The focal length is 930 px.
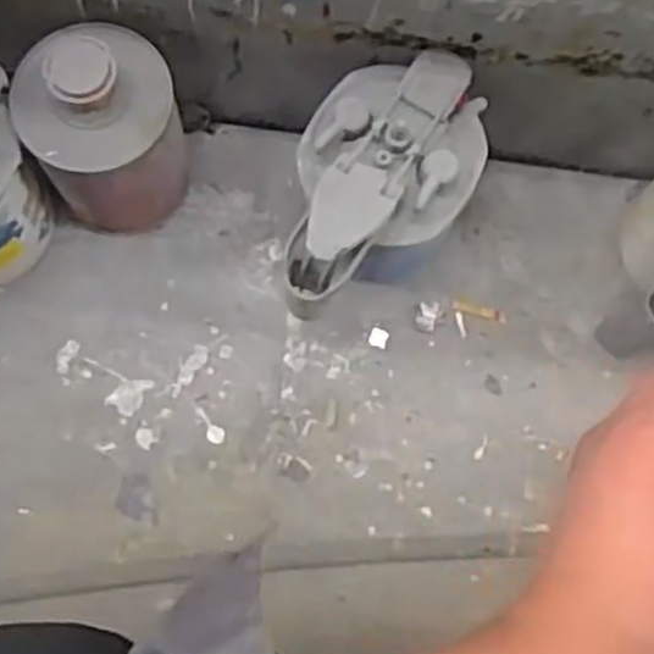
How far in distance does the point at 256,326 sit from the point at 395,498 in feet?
0.518

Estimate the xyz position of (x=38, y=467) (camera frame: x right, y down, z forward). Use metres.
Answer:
(-0.204, 0.097, 0.669)

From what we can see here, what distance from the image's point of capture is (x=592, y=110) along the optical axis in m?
0.647

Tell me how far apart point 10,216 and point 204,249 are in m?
0.158

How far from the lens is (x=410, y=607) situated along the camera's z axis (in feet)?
2.205

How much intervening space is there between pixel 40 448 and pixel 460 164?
0.354 meters

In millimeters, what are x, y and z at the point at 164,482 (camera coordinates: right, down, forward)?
(-115, 107, 672)

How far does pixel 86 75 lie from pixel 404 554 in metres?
0.385

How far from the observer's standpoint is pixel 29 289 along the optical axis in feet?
2.275

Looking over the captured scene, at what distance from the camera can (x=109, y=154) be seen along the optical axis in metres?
0.563

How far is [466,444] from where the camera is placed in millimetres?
691

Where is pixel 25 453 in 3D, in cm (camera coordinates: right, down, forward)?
(-21.4, 8.7, 67.0)

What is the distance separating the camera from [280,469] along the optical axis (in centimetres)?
67.8

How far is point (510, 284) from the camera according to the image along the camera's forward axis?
0.716 metres

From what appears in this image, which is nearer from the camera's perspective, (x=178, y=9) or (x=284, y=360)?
(x=178, y=9)

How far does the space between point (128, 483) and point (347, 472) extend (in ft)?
0.504

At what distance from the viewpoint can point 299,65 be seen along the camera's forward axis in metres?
0.624

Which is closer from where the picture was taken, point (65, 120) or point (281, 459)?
point (65, 120)

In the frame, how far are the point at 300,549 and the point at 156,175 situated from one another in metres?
0.275

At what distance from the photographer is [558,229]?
0.729 metres

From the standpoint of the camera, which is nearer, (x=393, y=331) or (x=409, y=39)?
(x=409, y=39)
